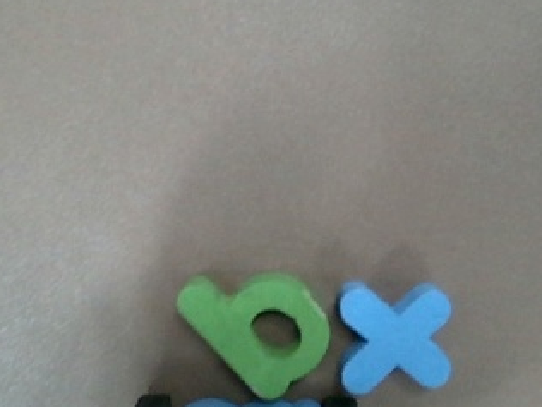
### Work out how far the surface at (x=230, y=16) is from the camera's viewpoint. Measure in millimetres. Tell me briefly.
Looks like 145 millimetres.

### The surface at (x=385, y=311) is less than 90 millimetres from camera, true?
no

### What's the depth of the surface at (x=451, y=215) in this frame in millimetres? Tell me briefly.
The surface at (x=451, y=215) sits about 149 millimetres away.

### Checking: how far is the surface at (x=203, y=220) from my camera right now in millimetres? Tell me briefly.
Looks like 151 millimetres.

